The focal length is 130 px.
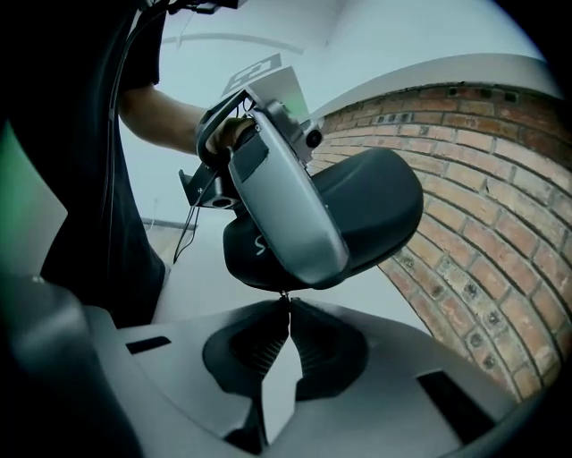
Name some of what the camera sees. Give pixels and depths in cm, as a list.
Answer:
- case (366, 210): 6.8 cm

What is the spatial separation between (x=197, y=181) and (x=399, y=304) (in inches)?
20.33

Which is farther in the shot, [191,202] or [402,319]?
[402,319]

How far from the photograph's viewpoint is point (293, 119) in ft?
0.342

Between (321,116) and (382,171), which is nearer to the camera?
(382,171)

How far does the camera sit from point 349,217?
0.228 feet

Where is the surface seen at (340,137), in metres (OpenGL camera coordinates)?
(0.325, 0.619, -0.745)

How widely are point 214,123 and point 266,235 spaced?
104 millimetres

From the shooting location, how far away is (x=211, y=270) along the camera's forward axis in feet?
0.853

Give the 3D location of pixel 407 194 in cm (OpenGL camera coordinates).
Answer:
(7.0, 2.2, -6.4)

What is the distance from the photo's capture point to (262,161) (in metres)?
0.066

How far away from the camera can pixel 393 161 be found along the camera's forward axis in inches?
2.76

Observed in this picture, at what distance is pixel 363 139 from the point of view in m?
0.553

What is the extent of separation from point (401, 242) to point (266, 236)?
0.273 ft

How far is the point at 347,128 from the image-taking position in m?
0.673

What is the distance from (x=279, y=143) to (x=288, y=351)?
244 millimetres

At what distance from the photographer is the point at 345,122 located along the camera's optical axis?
2.260 feet

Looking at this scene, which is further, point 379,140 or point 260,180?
point 379,140
